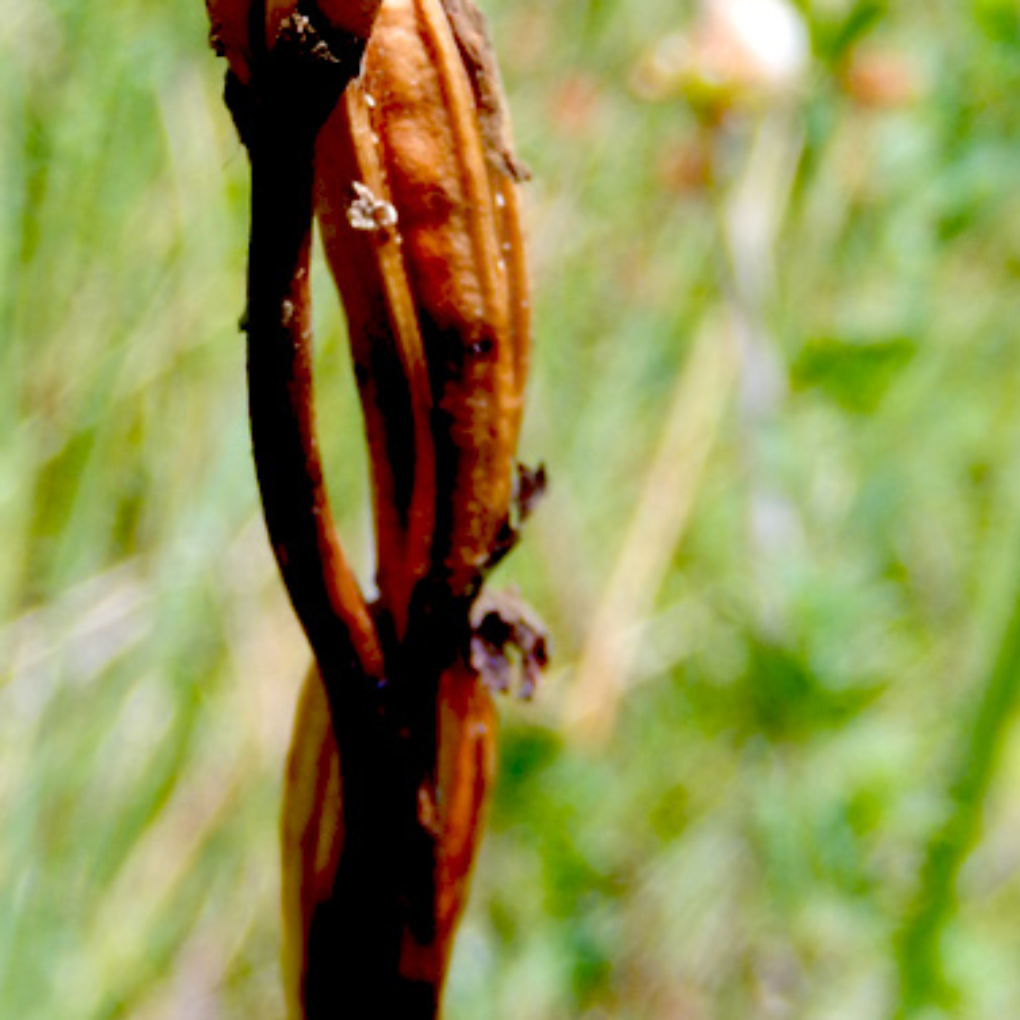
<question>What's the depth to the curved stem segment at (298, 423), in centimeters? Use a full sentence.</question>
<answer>From where the picture was taken, the curved stem segment at (298, 423) is about 8.3 cm away.</answer>
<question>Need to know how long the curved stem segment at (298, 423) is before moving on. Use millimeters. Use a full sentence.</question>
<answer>At its longest, the curved stem segment at (298, 423) measures roughly 16 mm.</answer>
